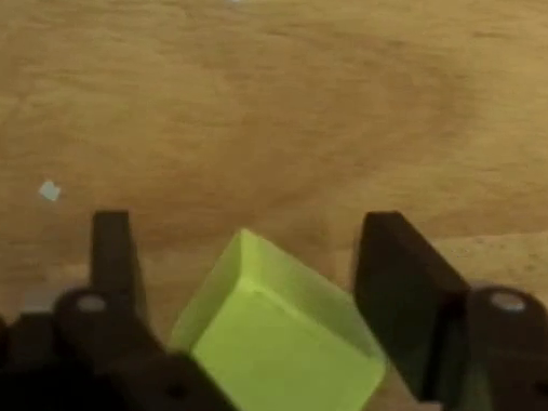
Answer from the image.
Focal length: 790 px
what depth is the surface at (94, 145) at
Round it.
Around 17 cm.
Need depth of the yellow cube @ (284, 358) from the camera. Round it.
The camera is 15 cm from the yellow cube @ (284, 358).
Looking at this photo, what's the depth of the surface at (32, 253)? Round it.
Around 17 cm.
